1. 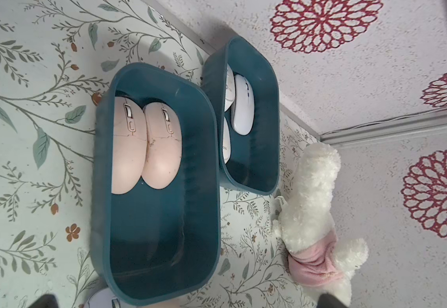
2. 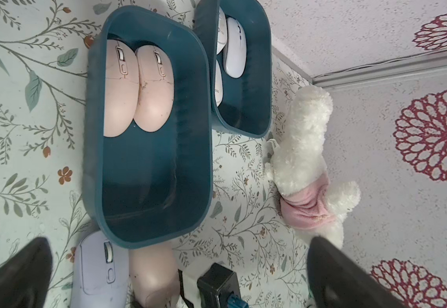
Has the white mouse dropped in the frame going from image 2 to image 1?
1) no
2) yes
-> 2
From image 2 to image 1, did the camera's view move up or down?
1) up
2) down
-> 1
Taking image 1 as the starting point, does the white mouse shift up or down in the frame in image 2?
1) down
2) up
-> 2
